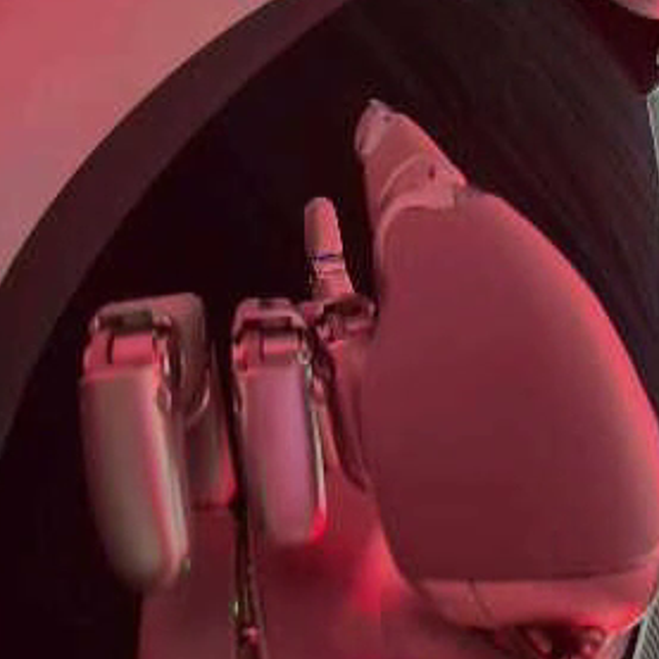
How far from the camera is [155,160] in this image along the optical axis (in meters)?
0.25

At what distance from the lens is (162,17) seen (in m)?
0.15

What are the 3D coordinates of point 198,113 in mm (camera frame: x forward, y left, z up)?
(264, 131, 154)

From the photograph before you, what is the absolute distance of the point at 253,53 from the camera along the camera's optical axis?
0.904ft

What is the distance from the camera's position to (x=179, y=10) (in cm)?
15.7

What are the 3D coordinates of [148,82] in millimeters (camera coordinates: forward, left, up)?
(180, 133, 126)

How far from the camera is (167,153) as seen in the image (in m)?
0.26

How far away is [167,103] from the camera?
8.66 inches

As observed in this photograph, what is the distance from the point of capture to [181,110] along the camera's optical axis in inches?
9.52

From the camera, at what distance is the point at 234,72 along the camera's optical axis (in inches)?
10.68

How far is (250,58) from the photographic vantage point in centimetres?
27.7
